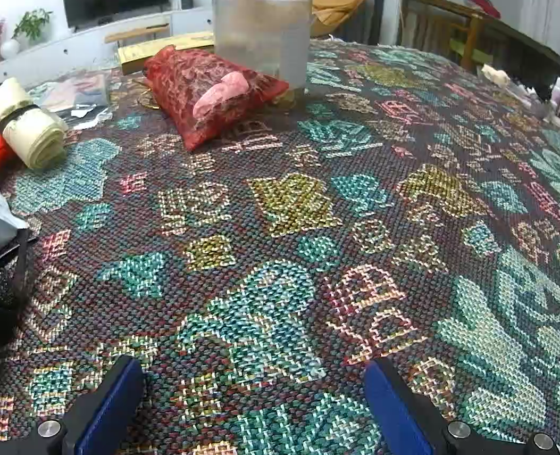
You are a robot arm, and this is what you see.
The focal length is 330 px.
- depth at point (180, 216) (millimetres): 169
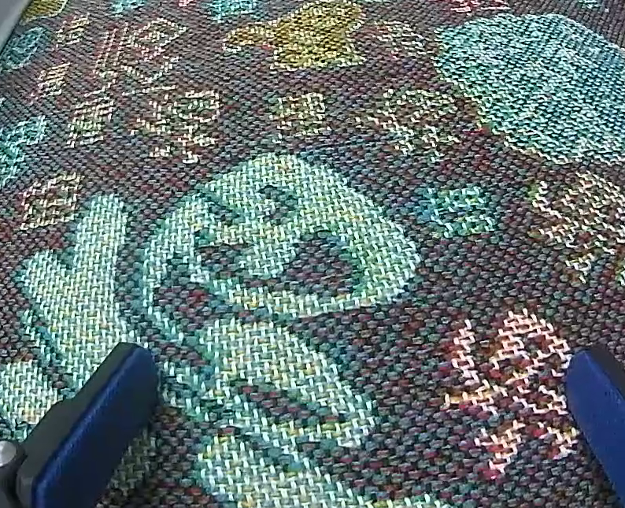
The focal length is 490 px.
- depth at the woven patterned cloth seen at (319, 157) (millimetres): 145
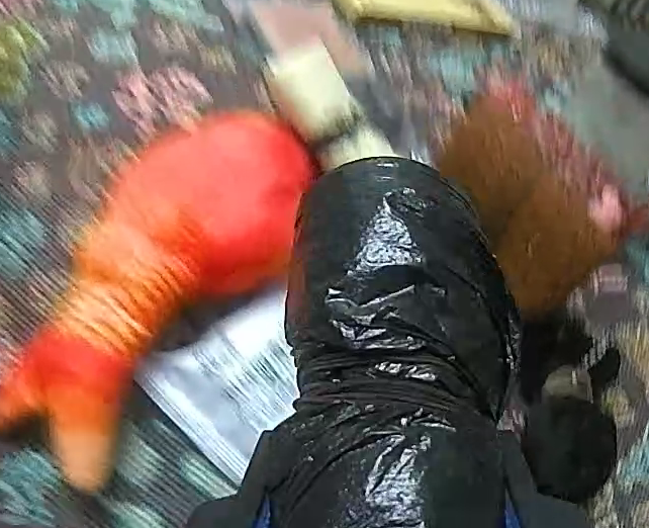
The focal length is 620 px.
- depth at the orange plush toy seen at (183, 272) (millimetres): 243
